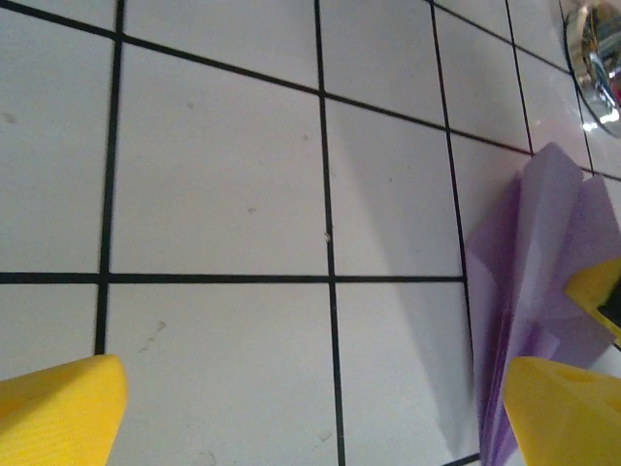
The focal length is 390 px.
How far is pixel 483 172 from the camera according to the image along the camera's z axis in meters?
0.269

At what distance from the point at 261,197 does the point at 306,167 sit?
0.031m

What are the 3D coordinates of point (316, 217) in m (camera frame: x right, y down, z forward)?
(0.004, -0.009, 0.191)

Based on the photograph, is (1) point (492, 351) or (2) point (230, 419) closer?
(2) point (230, 419)

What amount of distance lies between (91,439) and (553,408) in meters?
0.096

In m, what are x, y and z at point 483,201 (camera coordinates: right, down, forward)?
(0.120, -0.023, 0.263)

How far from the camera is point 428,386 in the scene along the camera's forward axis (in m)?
0.207

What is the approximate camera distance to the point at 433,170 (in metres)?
0.242

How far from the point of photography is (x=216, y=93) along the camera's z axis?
17.7cm

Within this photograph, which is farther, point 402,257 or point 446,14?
point 446,14

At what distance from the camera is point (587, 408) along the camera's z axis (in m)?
0.068

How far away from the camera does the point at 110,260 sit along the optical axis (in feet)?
0.464

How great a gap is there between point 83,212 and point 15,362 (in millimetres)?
54

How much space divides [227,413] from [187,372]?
0.023 m

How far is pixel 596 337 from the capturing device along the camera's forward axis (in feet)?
0.718

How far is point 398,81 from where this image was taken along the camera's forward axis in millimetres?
241

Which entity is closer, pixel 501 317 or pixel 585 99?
pixel 501 317

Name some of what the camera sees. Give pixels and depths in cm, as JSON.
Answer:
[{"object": "plane", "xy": [539, 282], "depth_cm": 23.5}]
